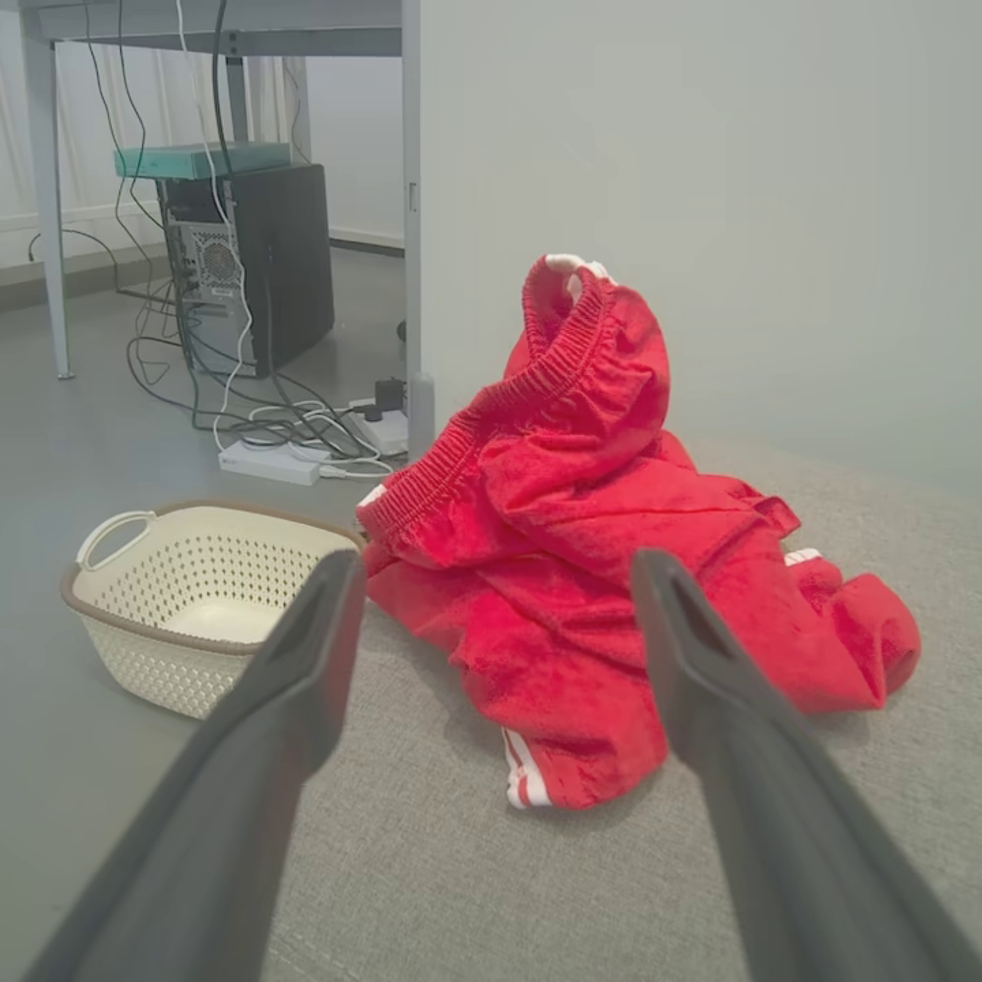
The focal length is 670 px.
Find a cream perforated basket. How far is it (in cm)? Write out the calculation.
Position in the image: (184, 595)
Edge pixels: (107, 668), (254, 508)
Span in the image = √((254 − 107)² + (668 − 508)²) = 217 px
Real span ≈ 25.8 cm
Depth = focal length × real span ÷ span in the image = 670 × 25.8 ÷ 217 = 79.7 cm
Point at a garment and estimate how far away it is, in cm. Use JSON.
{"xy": [554, 482], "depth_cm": 27.3}
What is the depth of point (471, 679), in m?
0.252
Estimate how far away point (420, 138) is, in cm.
86.8
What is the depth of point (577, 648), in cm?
25.8
